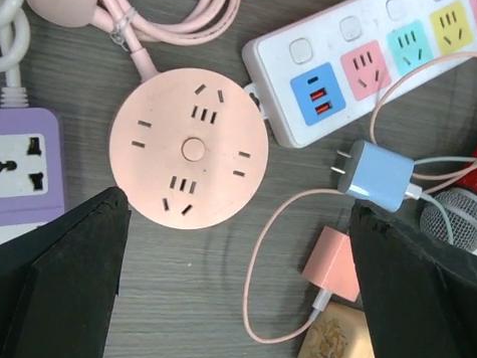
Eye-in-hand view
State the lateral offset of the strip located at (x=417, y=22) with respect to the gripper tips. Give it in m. 0.128 m to the right.
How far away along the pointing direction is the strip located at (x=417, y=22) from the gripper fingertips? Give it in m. 0.196 m.
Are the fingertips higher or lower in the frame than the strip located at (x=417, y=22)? Lower.
